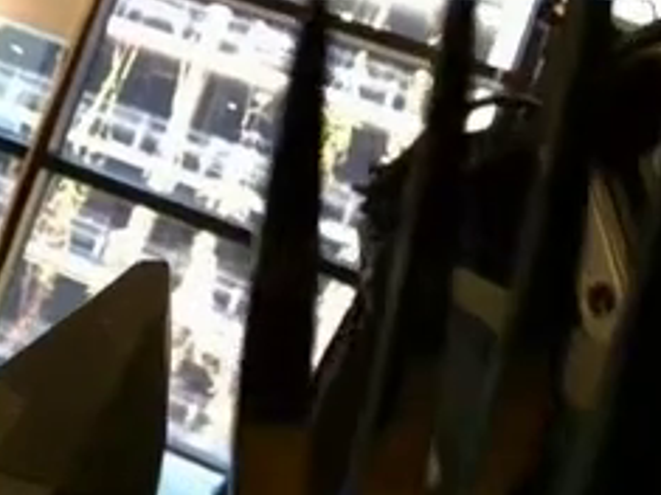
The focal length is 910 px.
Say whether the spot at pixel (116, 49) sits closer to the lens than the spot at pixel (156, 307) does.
no
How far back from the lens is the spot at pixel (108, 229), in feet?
11.2
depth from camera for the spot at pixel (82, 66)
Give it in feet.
11.1
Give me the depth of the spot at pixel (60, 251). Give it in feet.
11.3
